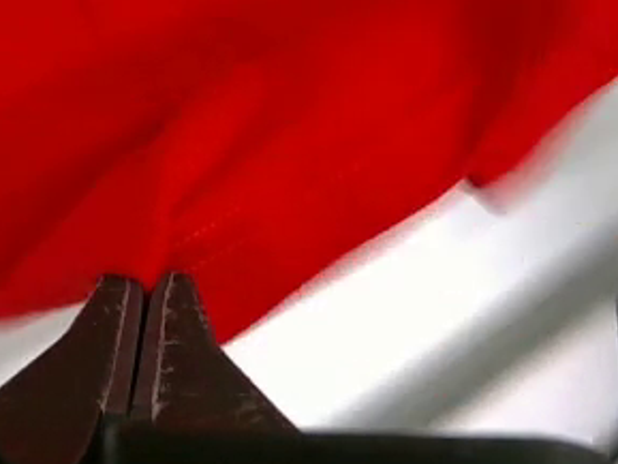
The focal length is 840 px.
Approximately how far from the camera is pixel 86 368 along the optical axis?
0.095 meters

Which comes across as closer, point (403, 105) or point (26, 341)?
point (26, 341)

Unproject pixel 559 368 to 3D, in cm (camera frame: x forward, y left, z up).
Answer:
(45.9, -12.7, -7.0)

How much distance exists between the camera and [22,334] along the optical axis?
256mm

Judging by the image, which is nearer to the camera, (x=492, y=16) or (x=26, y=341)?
(x=26, y=341)

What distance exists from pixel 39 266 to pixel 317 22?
128 mm

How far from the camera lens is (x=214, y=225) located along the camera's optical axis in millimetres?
264

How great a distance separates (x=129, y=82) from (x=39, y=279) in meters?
0.068

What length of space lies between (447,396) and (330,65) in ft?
0.620

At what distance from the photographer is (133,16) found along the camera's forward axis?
25.7 centimetres

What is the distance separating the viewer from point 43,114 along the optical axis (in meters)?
0.242

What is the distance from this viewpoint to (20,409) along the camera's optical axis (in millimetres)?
82

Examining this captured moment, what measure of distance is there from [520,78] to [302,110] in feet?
0.231

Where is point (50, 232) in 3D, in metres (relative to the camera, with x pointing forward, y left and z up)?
(0.242, 0.077, 0.000)

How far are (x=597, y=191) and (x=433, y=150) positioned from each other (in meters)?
0.183

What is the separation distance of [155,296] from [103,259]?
0.390 ft

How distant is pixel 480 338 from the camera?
41.1cm

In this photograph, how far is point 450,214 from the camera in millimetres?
376

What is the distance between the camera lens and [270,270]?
286 mm

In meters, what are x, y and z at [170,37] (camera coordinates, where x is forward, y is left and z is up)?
(0.266, 0.045, 0.063)
